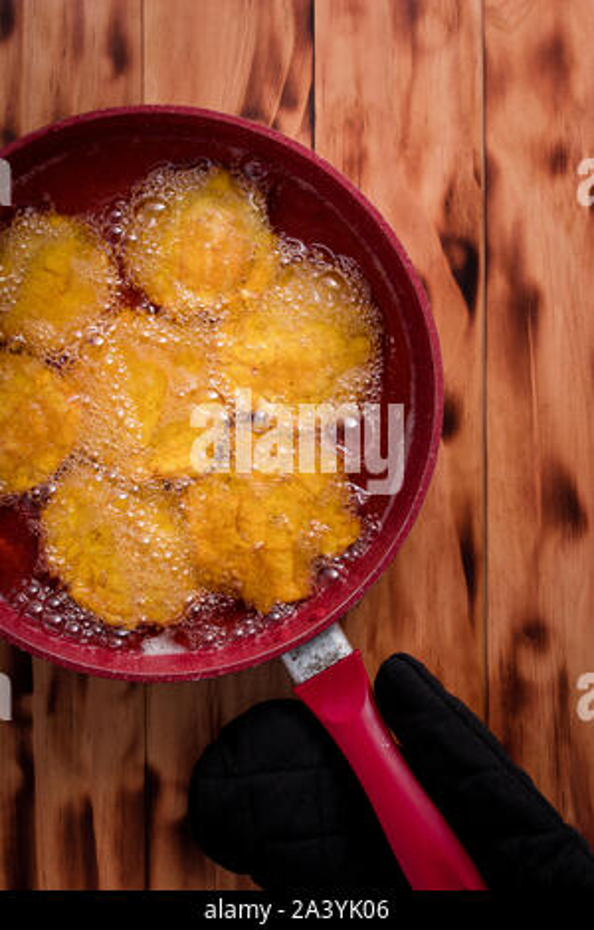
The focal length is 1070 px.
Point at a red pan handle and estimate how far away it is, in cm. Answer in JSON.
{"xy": [389, 780], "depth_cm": 46.9}
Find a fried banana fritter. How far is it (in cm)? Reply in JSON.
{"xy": [268, 533], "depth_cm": 47.0}
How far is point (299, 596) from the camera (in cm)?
47.4
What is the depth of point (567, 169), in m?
0.51
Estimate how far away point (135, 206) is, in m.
0.47
